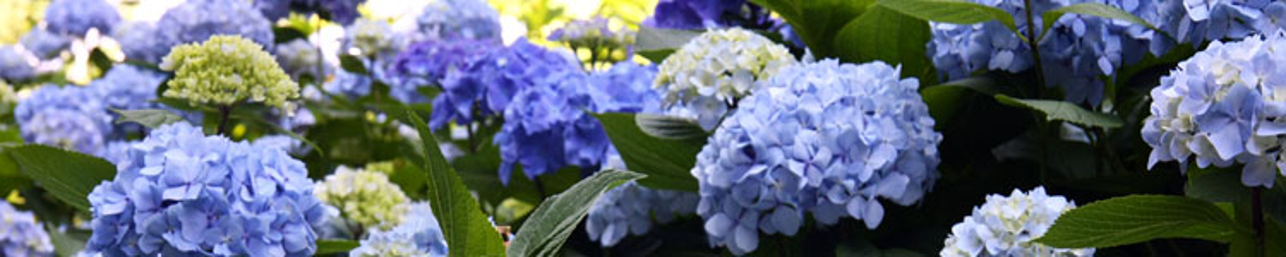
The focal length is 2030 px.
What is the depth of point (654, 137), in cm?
155.7
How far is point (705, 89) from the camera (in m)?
1.501
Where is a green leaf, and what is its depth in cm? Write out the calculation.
Pixel: (1139, 221)
Edge pixels: (1036, 240), (1231, 220)
Size in pixels = √((1231 − 1036)² + (240 − 220)²) = 196 px
True size ≈ 11.9 cm
Depth = focal length × true size ÷ size in pixels = 2030 × 11.9 ÷ 196 = 123.2 cm
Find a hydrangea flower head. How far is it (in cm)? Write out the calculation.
Pixel: (719, 71)
Edge pixels: (664, 93), (784, 47)
Size in pixels = √((784 − 664)² + (93 − 47)²) = 129 px
True size ≈ 9.6 cm
Depth = focal length × true size ÷ size in pixels = 2030 × 9.6 ÷ 129 = 151.1 cm
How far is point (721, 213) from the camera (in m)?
1.449
